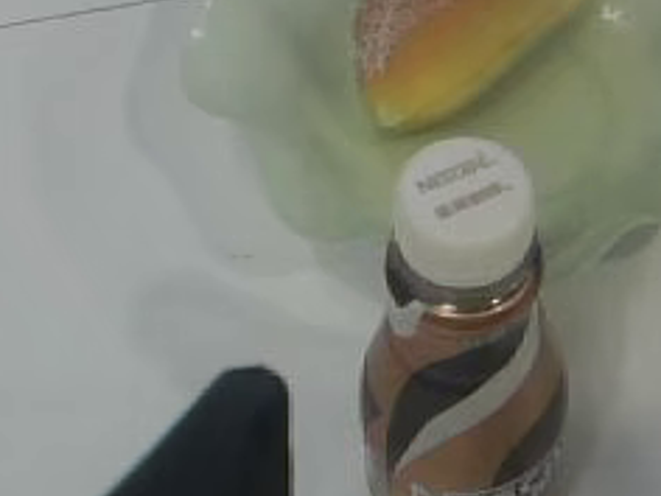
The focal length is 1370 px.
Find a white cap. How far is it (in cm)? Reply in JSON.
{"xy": [463, 203], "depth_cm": 30.1}
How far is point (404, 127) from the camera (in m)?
0.496
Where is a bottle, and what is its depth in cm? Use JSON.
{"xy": [463, 376], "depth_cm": 33.3}
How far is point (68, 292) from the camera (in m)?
0.477
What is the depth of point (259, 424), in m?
0.104
